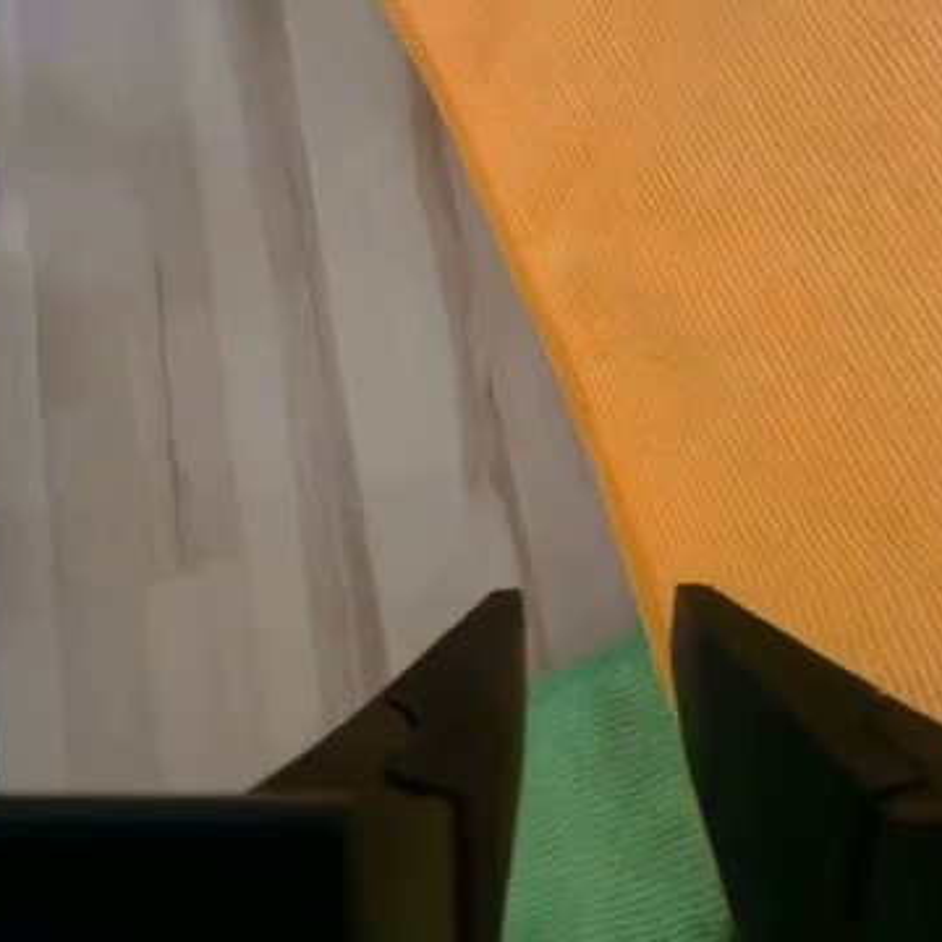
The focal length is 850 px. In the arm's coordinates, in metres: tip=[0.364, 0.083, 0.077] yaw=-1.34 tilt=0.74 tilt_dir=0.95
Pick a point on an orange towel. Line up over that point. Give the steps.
Orange towel: pixel (924, 239)
Where the gripper would land: (765, 620)
Gap right in the image ≈ 0.037 m
Gap up in the image ≈ 0.075 m
Image right, in the arm's axes = (cos(yaw), sin(yaw)) = (cos(-1.34), sin(-1.34)) = (0.229, -0.973)
Image up, in the arm's axes = (-sin(yaw), cos(yaw)) = (0.973, 0.229)
Move = gap right * image right + gap up * image up = 0.037 * (0.229, -0.973) + 0.075 * (0.973, 0.229) = (0.081, -0.019) m
Goal = tip + move = (0.364, 0.083) + (0.081, -0.019) = (0.445, 0.064) m
Length of the move = sqrt(0.081^2 + (-0.019)^2) = 0.083 m
Already lined up (within 0.02 m)? 0.083 >= 0.02, so no
